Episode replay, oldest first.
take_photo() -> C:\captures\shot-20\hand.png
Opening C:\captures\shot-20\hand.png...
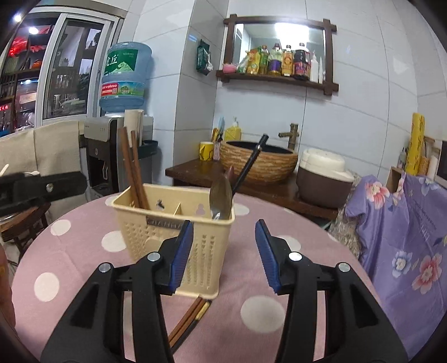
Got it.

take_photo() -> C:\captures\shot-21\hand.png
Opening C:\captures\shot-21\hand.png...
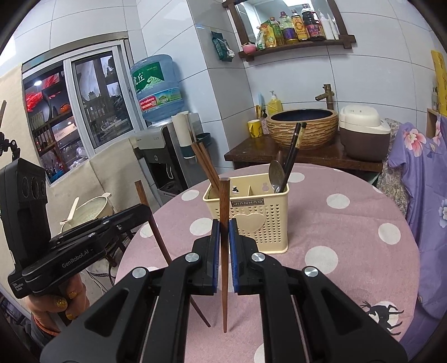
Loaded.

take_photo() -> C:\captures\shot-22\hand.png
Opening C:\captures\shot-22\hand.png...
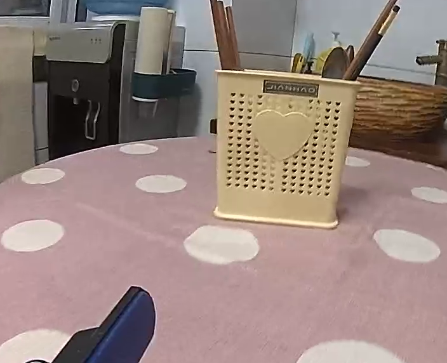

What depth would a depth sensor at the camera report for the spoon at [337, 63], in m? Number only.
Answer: 0.385
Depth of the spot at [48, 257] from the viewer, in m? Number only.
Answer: 0.320
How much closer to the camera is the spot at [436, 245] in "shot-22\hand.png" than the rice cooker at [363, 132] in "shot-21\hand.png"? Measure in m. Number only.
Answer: 0.081
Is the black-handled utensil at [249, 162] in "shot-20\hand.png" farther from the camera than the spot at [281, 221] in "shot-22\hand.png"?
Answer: No.
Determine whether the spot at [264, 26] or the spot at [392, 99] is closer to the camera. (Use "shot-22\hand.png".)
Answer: spot at [392, 99]
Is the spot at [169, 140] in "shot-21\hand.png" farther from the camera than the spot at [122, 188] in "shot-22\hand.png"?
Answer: Yes.
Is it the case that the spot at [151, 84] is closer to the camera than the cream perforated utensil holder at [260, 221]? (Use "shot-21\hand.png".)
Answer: No.
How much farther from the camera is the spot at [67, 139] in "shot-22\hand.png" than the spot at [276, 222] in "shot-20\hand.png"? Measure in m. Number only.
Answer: 0.660
